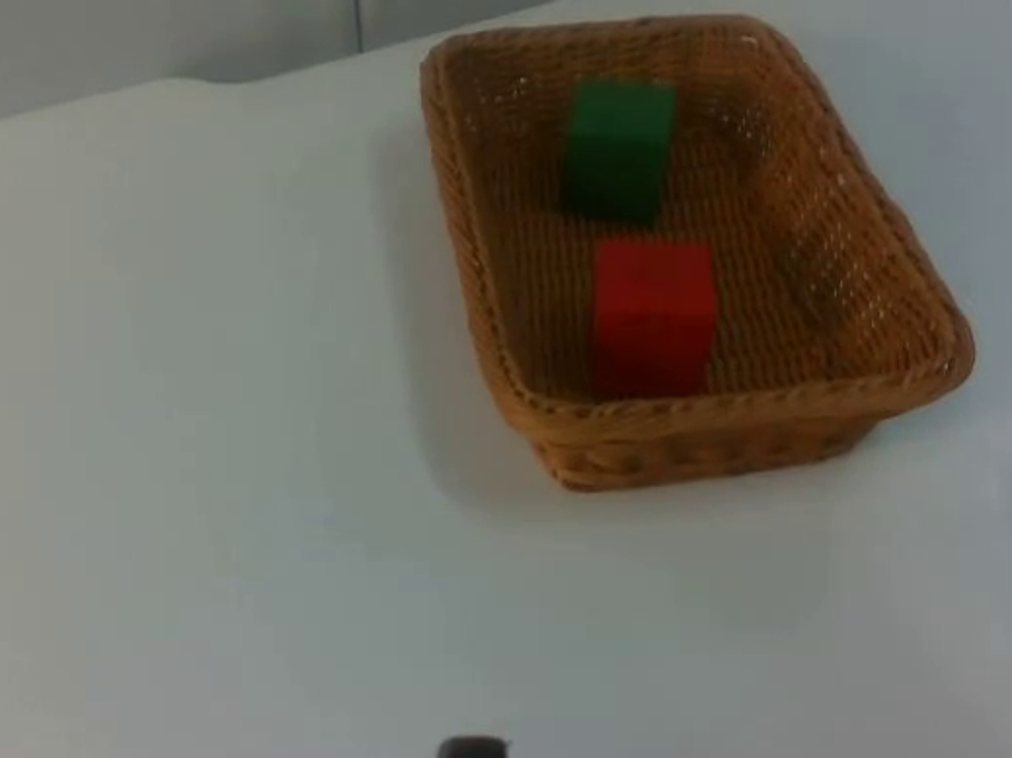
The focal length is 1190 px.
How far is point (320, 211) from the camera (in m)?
0.641
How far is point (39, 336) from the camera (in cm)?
57.9
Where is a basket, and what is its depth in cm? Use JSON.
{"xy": [843, 332], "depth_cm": 54.2}
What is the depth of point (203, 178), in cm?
66.2
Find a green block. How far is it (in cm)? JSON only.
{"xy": [621, 121], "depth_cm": 58.4}
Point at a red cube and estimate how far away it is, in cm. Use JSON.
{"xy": [656, 310], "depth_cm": 49.4}
